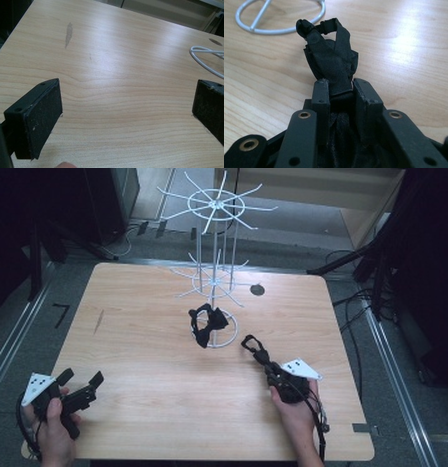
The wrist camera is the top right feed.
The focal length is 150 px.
Quick one: the fabric @ (331, 52) nearer the lens than pixel (264, 28)? Yes or no?
Answer:
yes
What's the camera depth reading for pixel (445, 17)?
Answer:
22.6 centimetres
Compute the depth of pixel (327, 65) in camera coordinates.
Answer:
11.2 centimetres
